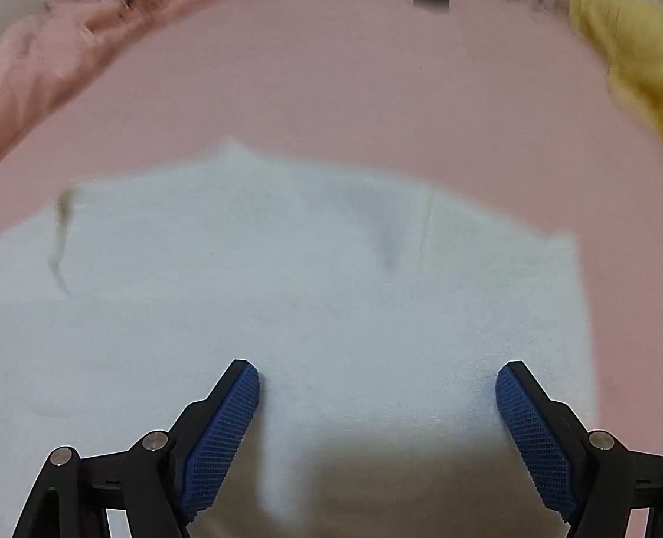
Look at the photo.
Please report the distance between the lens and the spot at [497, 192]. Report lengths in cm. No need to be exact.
22 cm.

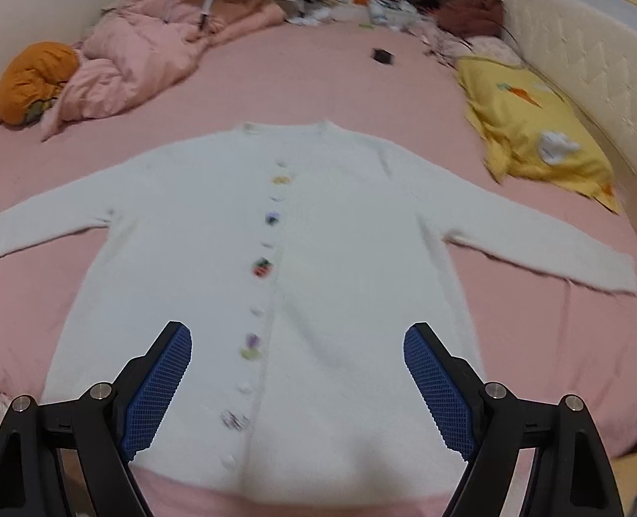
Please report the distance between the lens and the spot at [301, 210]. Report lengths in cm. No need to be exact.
42 cm.

